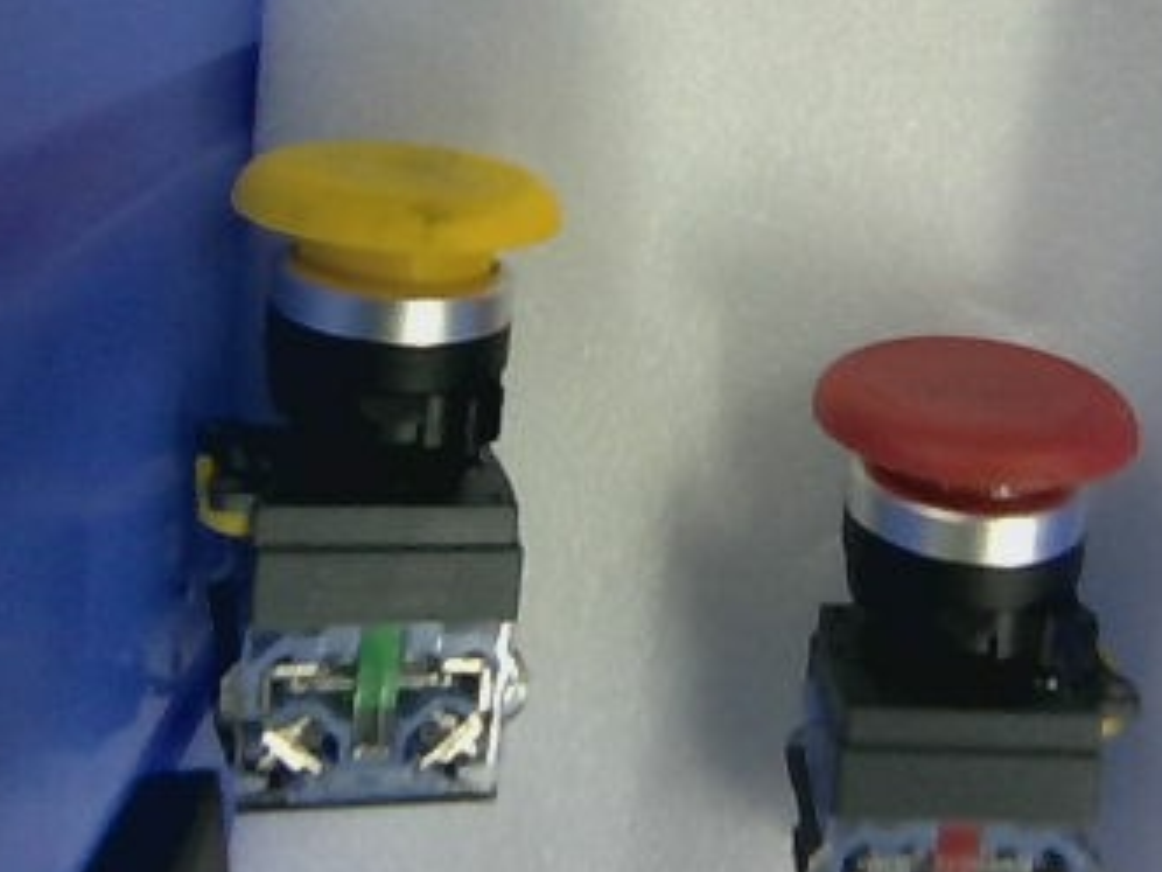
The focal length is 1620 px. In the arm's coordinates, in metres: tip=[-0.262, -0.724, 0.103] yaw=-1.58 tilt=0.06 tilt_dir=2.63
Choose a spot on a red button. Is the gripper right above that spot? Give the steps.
Red button: pixel (960, 421)
Going straight down, the gripper lands at: (692, 542)
Offset right in the image ≈ 0.032 m
Offset up in the image ≈ 0.027 m
Image right, in the arm's axes = (cos(yaw), sin(yaw)) = (cos(-1.58), sin(-1.58)) = (-0.009, -1.000)
Image up, in the arm's axes = (-sin(yaw), cos(yaw)) = (1.000, -0.009)
Move = offset right × image right + offset up × image up = 0.032 × (-0.009, -1.000) + 0.027 × (1.000, -0.009) = (0.027, -0.032) m
Goal = tip + move = (-0.262, -0.724) + (0.027, -0.032) = (-0.235, -0.756) m
Distance to move = √(0.027² + (-0.032)²) = 0.042 m
Lined up (within 0.02 m)? 0.042 ≥ 0.02, so no
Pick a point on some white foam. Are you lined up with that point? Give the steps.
White foam: pixel (1149, 54)
Going straight down, the gripper lands at: (692, 542)
Offset right in the image ≈ 0.062 m
Offset up in the image ≈ 0.070 m
Image right, in the arm's axes = (cos(yaw), sin(yaw)) = (cos(-1.58), sin(-1.58)) = (-0.009, -1.000)
Image up, in the arm's axes = (-sin(yaw), cos(yaw)) = (1.000, -0.009)
Move = offset right × image right + offset up × image up = 0.062 × (-0.009, -1.000) + 0.070 × (1.000, -0.009) = (0.069, -0.063) m
Goal = tip + move = (-0.262, -0.724) + (0.069, -0.063) = (-0.193, -0.787) m
Distance to move = √(0.069² + (-0.063)²) = 0.093 m
Lined up (within 0.02 m)? 0.093 ≥ 0.02, so no
